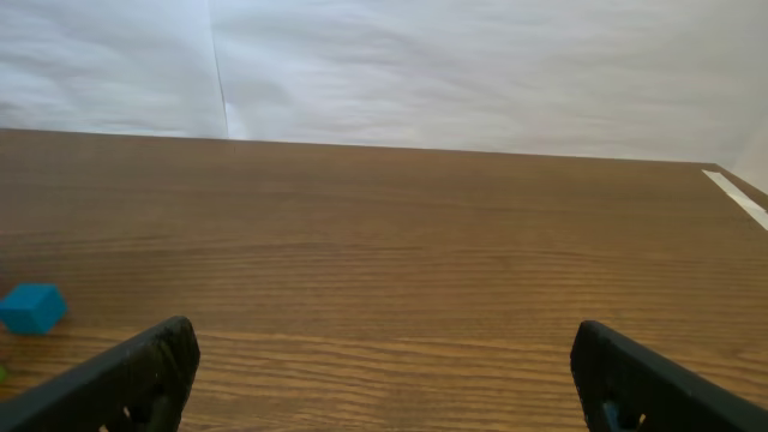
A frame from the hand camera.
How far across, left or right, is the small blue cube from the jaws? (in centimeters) 26.2 left
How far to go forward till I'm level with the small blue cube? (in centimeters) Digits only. 14.5
